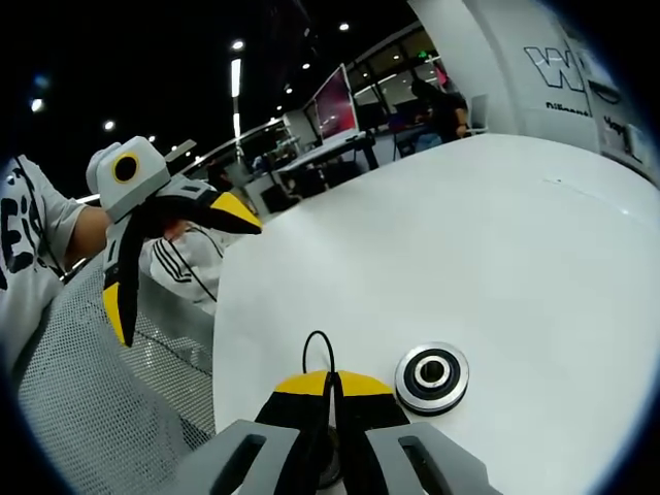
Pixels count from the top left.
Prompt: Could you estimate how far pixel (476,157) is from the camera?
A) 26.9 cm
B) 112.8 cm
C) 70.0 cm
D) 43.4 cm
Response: D) 43.4 cm

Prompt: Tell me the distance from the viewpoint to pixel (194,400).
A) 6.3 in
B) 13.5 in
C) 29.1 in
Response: A) 6.3 in

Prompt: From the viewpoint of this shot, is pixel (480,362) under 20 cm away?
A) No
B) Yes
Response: B) Yes

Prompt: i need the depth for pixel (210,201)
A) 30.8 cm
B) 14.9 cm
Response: B) 14.9 cm

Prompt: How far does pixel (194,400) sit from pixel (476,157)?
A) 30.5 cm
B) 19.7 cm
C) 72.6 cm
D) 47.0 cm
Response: C) 72.6 cm

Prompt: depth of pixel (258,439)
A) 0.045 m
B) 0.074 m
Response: A) 0.045 m

